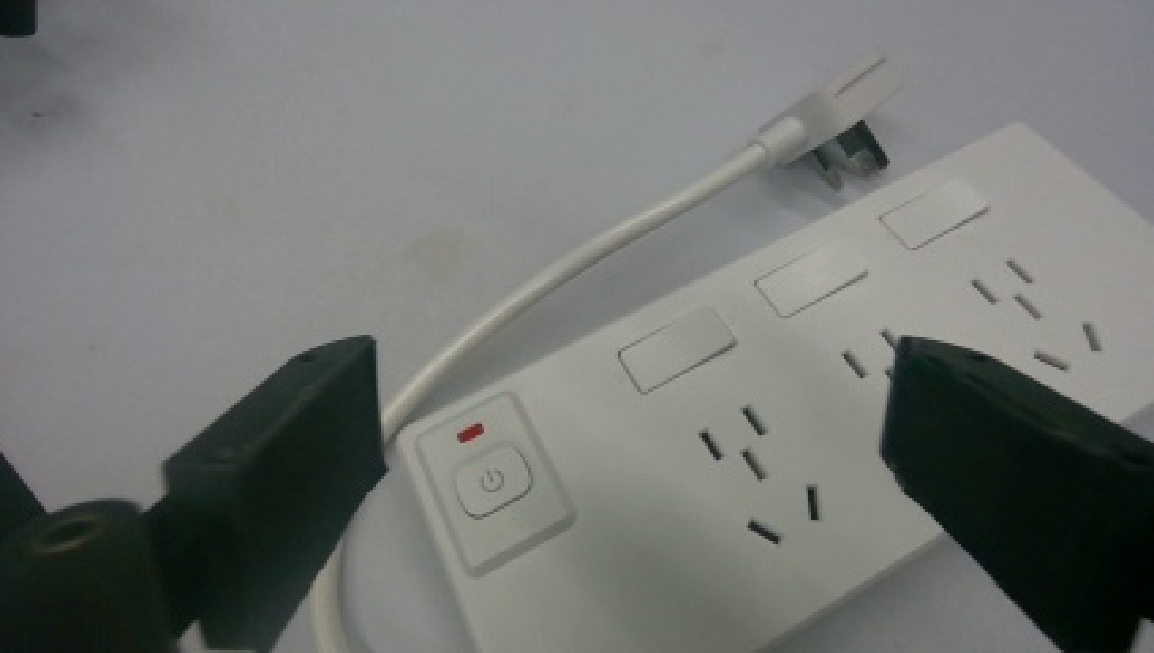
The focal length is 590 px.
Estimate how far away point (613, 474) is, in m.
0.15
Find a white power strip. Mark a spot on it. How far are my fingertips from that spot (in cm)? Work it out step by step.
Where the fingertips would meet: at (622, 360), depth ≈ 11.2 cm
White power strip: at (817, 409), depth ≈ 14.9 cm
Ahead = object depth - fingertip depth = 14.9 - 11.2 = 3.7 cm
Right of the fingertips ≈ 5.2 cm
Down from the fingertips ≈ 1.5 cm
Straight-line distance = sqrt(ahead^2 + right^2 + down^2) = sqrt(3.7^2 + 5.2^2 + 1.5^2) = 6.6 cm
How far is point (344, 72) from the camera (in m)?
0.26
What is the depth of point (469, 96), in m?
0.24
